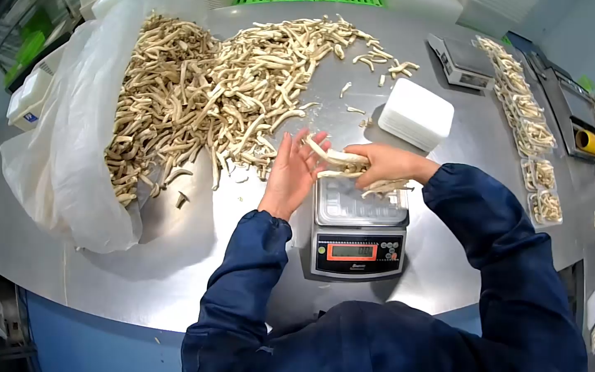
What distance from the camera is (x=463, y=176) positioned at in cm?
30.4

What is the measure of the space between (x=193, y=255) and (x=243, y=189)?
0.20 meters

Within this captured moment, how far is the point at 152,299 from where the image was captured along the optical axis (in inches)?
19.99

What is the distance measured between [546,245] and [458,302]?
348 mm

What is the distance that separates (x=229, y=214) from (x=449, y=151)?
1.997ft

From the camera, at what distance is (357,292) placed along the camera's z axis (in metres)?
0.50

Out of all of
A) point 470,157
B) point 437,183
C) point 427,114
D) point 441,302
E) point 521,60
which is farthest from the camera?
point 521,60

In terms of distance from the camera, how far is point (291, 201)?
15.69 inches

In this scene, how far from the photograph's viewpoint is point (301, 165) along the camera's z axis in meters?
0.44

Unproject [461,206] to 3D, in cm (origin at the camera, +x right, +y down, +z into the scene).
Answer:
(22.8, 2.7, 30.4)

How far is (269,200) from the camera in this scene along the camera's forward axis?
38.7 centimetres

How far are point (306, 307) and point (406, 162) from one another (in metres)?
0.35

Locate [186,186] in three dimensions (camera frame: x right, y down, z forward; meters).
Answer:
(-0.277, -0.002, 0.591)

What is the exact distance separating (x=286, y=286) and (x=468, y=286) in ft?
1.42

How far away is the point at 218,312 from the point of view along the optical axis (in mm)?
313

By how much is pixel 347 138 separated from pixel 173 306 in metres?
0.60

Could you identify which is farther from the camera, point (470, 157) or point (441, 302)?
point (470, 157)

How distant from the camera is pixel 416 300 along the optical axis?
48.4 cm

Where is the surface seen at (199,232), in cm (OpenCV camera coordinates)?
(-23.3, 10.5, 56.1)

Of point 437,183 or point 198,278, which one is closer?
point 437,183

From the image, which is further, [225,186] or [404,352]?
[225,186]

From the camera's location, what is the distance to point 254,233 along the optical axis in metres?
0.35

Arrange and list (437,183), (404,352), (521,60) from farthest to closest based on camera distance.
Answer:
(521,60)
(437,183)
(404,352)
